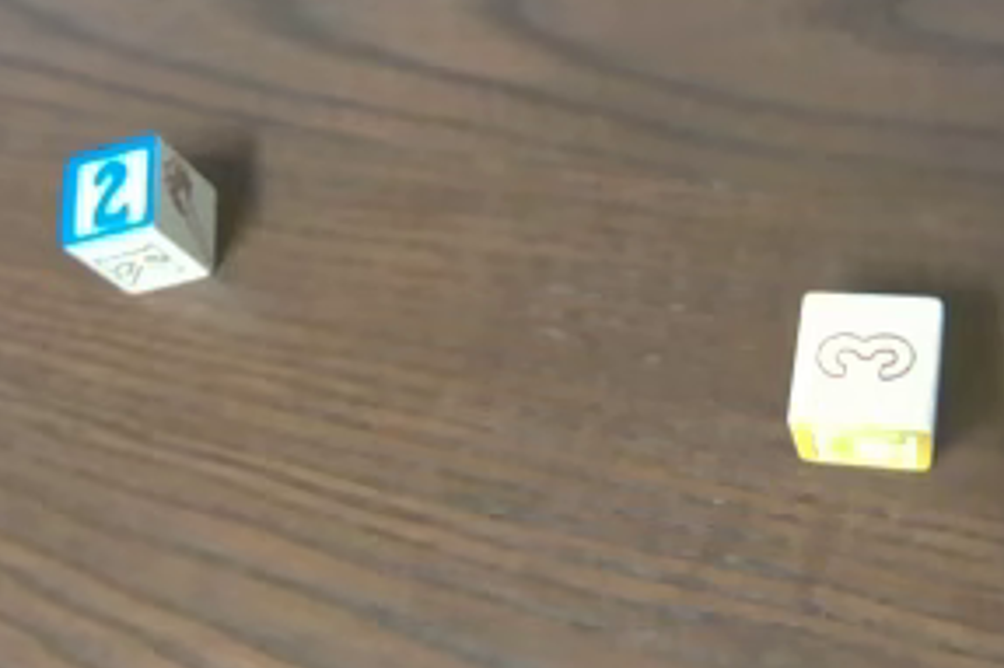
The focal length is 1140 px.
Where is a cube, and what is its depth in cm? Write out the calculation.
Position in the image: (869, 334)
Endpoints: (857, 463), (873, 296)
Size in pixels = √((873 − 857)² + (463 − 296)²) = 168 px
Actual size ≈ 3.7 cm
Depth = focal length × actual size / size in pixels = 1140 × 3.7 / 168 = 25.1 cm
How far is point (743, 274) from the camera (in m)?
0.29
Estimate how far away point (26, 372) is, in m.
0.34
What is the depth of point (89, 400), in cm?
32.8
